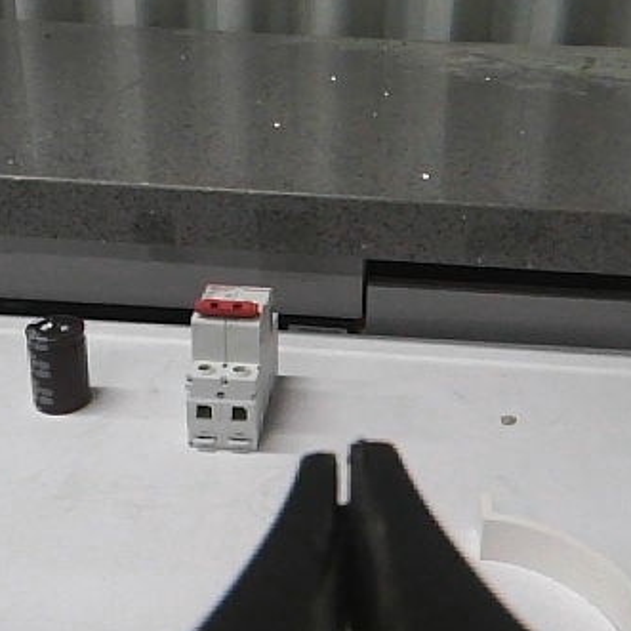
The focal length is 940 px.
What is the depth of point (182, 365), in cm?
55.6
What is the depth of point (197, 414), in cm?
46.9
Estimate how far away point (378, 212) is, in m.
0.552
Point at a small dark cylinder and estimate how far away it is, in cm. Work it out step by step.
Position in the image: (56, 344)
Opposite edges: (53, 317), (64, 412)
Apparent size = √((64 - 53)² + (412 - 317)²) = 96 px
Physical size ≈ 5.2 cm
Distance = focal length × physical size / apparent size = 940 × 5.2 / 96 = 50.9 cm
